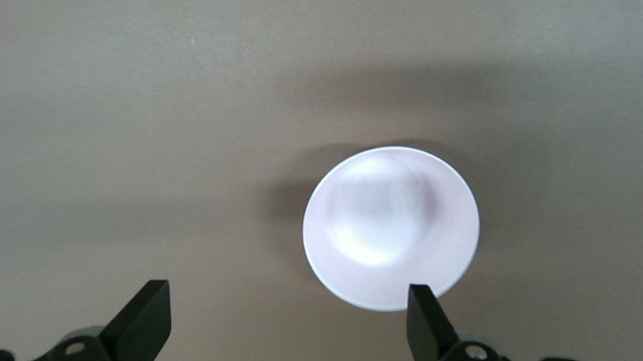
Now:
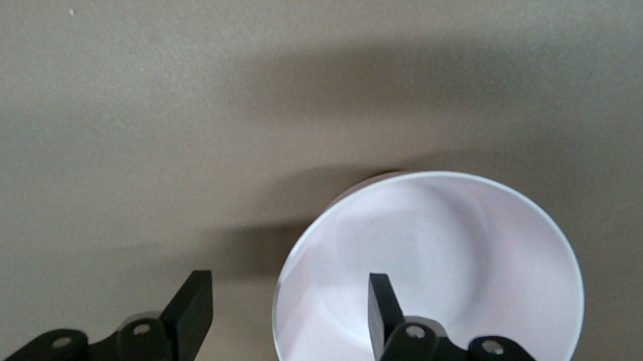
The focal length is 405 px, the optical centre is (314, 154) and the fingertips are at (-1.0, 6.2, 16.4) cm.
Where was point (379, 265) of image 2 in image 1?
[366, 208]
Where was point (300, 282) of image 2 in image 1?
[317, 212]
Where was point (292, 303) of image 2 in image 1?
[312, 227]
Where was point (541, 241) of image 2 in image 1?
[462, 200]
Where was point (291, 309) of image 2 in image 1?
[312, 231]
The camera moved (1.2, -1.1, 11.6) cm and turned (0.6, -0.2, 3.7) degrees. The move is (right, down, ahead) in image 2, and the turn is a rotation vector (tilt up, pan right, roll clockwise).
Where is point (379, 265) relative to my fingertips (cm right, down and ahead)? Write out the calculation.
Match in image 1: (366, 208)
Lens distortion: small
Corrected for the turn = (366, 208) rotated by (-0.6, 0.2, -3.7) degrees = (371, 209)
Disparity in y = 209 − 265 = -56 px
Pixels from centre = 209 − 154 = 55 px
Depth = (focal length × move down − pixels from centre × move ahead) / disparity = (405 × (-1.1) − 55 × 11.6) / (-56) = (-445.5 − 638) / (-56) = -1083.5 / (-56) = 19.3 cm
Right of the camera = (x − centre x) × depth / focal length = (379 − 314) × 19.3 / 405 = 3.1 cm
Down from the camera = (y − centre y) × depth / focal length = (265 − 154) × 19.3 / 405 = 5.3 cm
From the fingertips = (right, down, depth) − fingertips = (3.1, 5.3, 19.3) − (-1.0, 6.2, 16.4) = (4.1, -0.9, 2.9) cm
Between the fingers? no
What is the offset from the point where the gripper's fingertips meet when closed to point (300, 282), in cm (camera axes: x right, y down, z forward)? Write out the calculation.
Match in image 1: (317, 212)
Lens distortion: small
Corrected for the turn = (317, 212) rotated by (-0.6, 0.2, -3.7) degrees = (322, 216)
Disparity in y = 216 − 282 = -66 px
Pixels from centre = 216 − 154 = 62 px
Depth = (focal length × move down − pixels from centre × move ahead) / disparity = (405 × (-1.1) − 62 × 11.6) / (-66) = (-445.5 − 719.2) / (-66) = -1164.7 / (-66) = 17.6 cm
Right of the camera = (x − centre x) × depth / focal length = (300 − 314) × 17.6 / 405 = -0.6 cm
Down from the camera = (y − centre y) × depth / focal length = (282 − 154) × 17.6 / 405 = 5.6 cm
From the fingertips = (right, down, depth) − fingertips = (-0.6, 5.6, 17.6) − (-1.0, 6.2, 16.4) = (0.4, -0.6, 1.2) cm
Between the fingers? maybe
